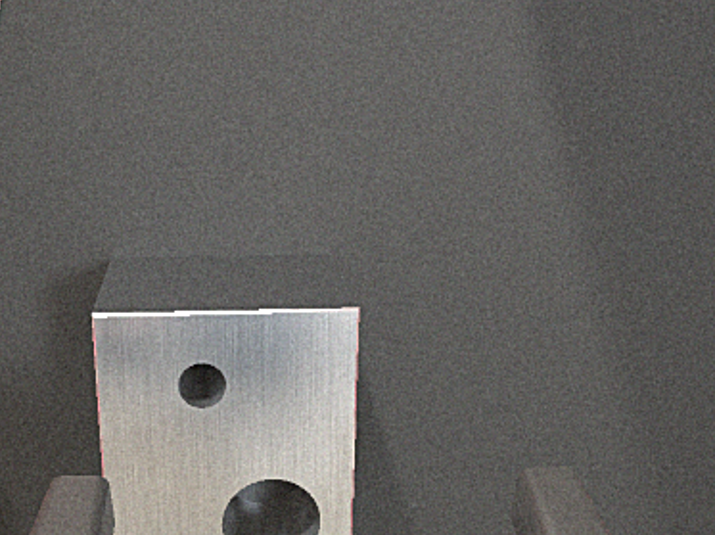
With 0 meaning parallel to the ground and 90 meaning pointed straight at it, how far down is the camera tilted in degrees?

73°.

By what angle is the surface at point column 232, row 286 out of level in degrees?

90°.

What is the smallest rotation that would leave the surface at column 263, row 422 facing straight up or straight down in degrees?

0°.

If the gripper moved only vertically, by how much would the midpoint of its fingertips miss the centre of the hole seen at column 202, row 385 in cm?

2 cm.

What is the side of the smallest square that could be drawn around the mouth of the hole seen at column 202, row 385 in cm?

1 cm.

